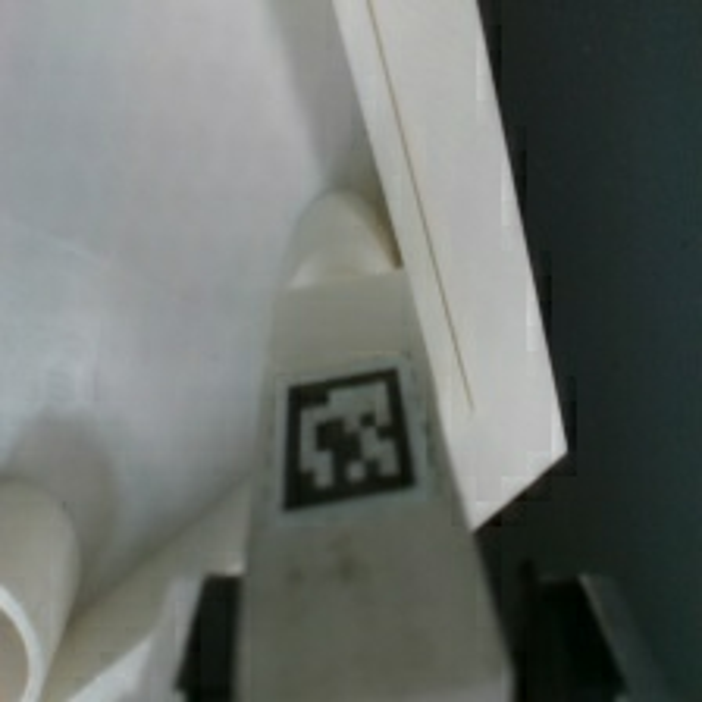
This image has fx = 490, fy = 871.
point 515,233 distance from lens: 12.1 cm.
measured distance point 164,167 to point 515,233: 9.5 cm.
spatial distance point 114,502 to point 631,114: 17.5 cm.
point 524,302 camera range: 12.6 cm.
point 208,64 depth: 13.3 cm.
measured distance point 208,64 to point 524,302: 9.0 cm.
